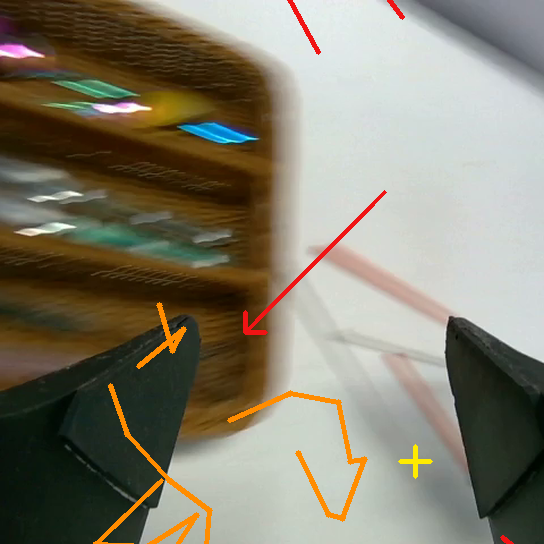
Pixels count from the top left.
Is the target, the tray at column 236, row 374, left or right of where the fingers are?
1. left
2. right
1
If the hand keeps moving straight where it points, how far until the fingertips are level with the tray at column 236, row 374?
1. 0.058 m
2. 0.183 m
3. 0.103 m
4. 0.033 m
1
